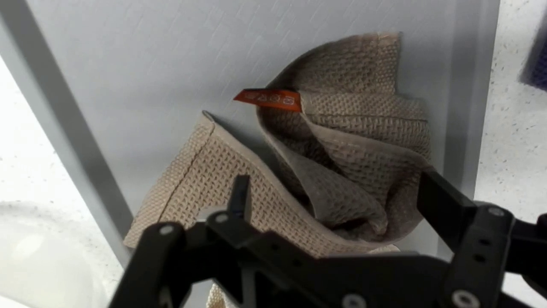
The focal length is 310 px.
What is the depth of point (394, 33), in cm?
21.1
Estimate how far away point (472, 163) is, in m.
0.254
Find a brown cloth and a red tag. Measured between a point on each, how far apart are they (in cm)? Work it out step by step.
Brown cloth: pixel (350, 146), depth ≈ 18.8 cm
Red tag: pixel (265, 97), depth ≈ 18.7 cm
Difference across the image ≈ 5.9 cm
Depth difference = 18.8 - 18.7 = 0.1 cm
Straight-line distance = √(difference across the image² + depth difference²) = √(5.9² + 0.1²) = 5.9 cm
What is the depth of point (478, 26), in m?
0.206
